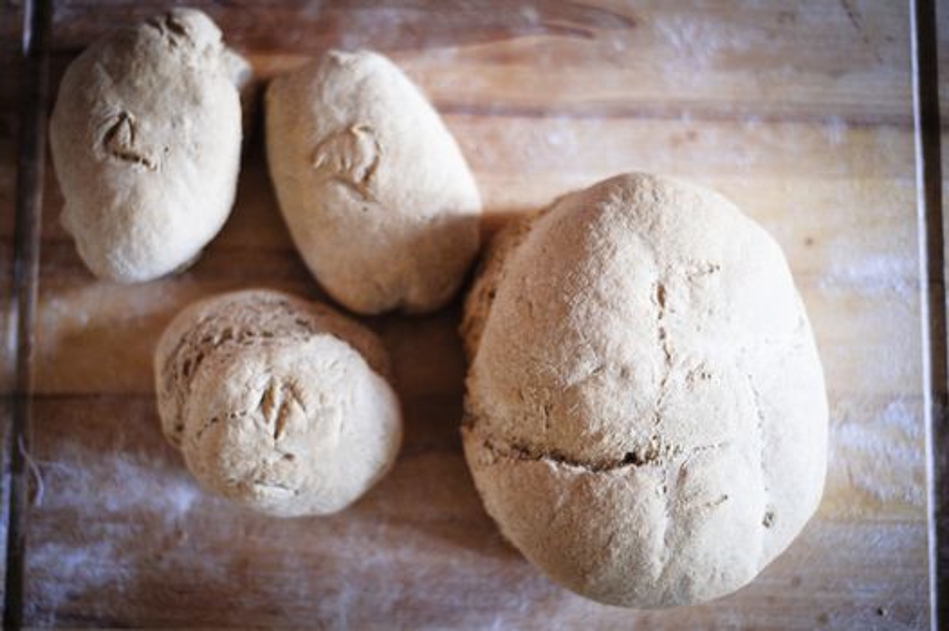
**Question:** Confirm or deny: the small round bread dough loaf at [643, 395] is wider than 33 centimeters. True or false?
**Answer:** false

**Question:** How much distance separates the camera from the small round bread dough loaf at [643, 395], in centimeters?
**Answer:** 47.6 centimeters

